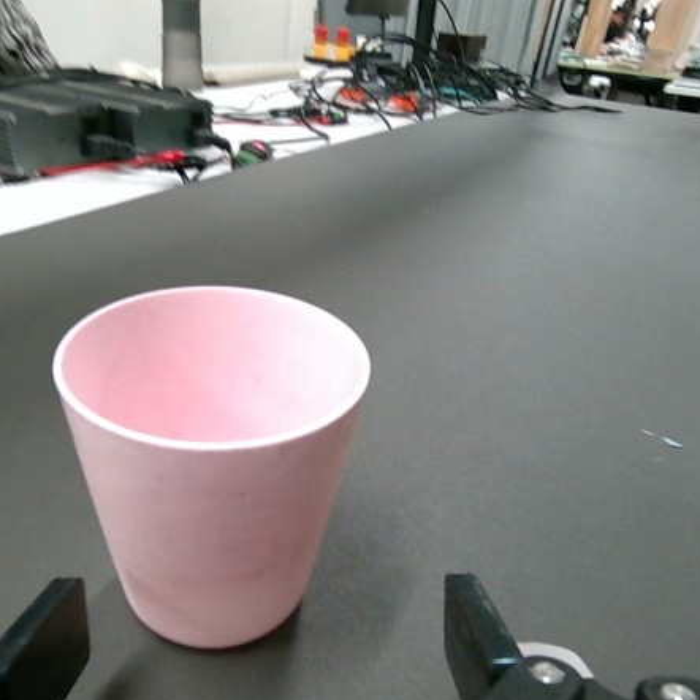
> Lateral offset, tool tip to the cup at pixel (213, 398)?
19 mm left
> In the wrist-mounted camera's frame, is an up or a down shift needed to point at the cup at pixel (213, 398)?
up
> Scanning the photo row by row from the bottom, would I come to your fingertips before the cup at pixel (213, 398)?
yes
